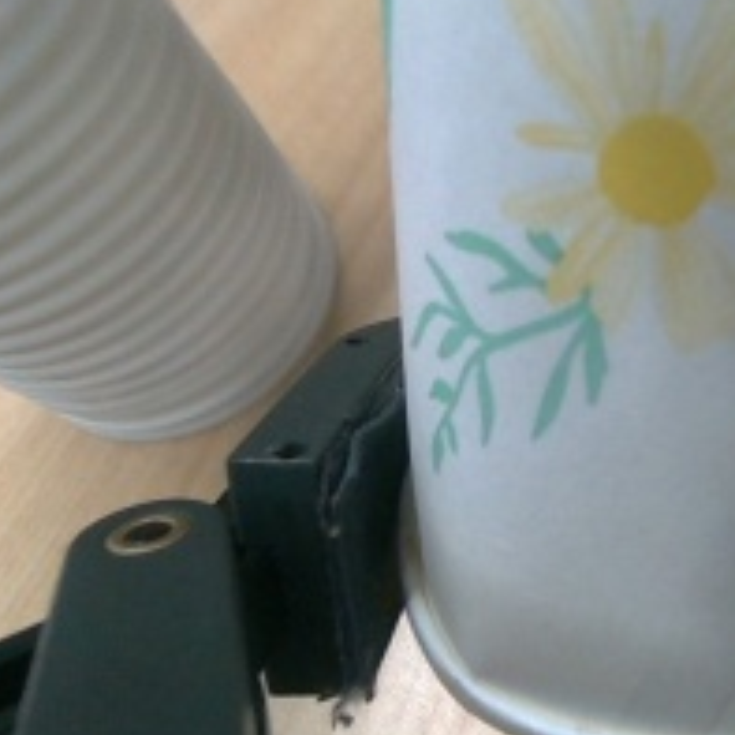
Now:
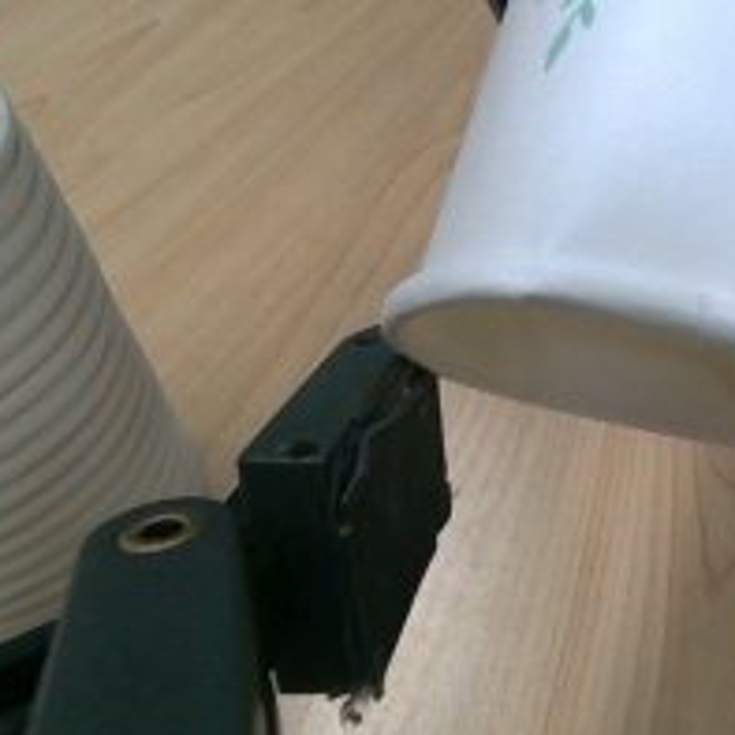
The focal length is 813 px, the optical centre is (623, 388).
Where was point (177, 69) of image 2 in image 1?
out of view
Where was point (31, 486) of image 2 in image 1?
[135, 257]
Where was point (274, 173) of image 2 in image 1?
out of view
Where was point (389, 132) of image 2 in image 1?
out of view
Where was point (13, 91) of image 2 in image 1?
out of view
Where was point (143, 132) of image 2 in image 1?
out of view
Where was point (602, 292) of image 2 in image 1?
moved
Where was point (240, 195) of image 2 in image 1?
out of view
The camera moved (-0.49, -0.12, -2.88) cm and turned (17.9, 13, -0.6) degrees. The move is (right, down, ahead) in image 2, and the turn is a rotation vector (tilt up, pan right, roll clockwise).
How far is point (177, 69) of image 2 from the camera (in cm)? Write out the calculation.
Same point in image 1: out of view, so can't triangulate
Estimated depth ≈ 33.0 cm
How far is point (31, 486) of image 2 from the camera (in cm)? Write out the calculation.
Same point in image 1: (135, 257)
Lens distortion: small
With the camera's turn undone = (135, 257) rotated by (-17.9, -13, 0.6) degrees = (-159, 507)
Disparity in x = -159 − 31 = -190 px
Pixels from centre = -159 − 623 = -782 px
Depth = (focal length × move right − pixels from centre × move ahead) ÷ disparity = (813 × (-0.49) − (-782) × (-2.88)) ÷ (-190) = (-398.37 − 2252.16) ÷ (-190) = -2650.53 ÷ (-190) = 14.0 cm
